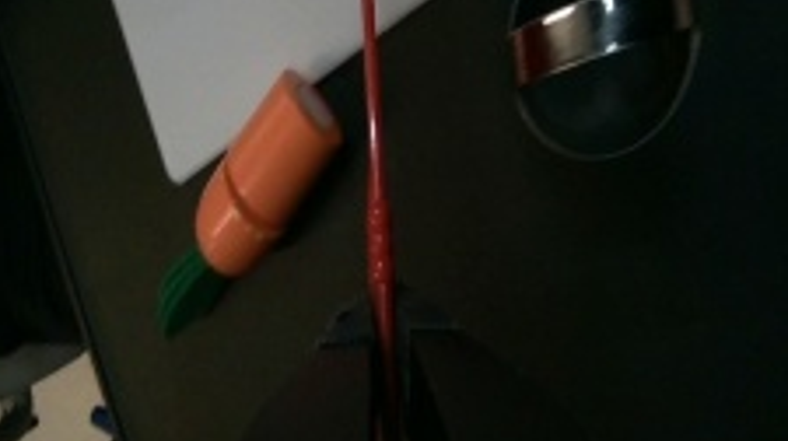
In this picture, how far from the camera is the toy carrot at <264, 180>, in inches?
9.1 in

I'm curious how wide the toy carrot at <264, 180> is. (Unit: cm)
3.7 cm

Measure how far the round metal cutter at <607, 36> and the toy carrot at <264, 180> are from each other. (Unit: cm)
14.2 cm

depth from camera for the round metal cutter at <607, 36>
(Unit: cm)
13.4 cm

